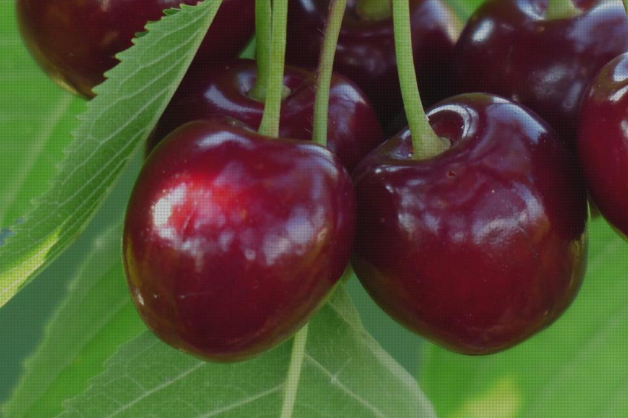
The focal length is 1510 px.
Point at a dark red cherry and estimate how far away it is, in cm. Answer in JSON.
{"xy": [473, 225], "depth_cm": 13.9}
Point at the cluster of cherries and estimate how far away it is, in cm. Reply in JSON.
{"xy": [373, 191], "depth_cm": 14.3}
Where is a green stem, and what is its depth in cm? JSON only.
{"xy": [403, 16], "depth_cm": 14.5}
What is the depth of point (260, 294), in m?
0.132
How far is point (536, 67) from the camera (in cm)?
15.8
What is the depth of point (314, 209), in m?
0.133
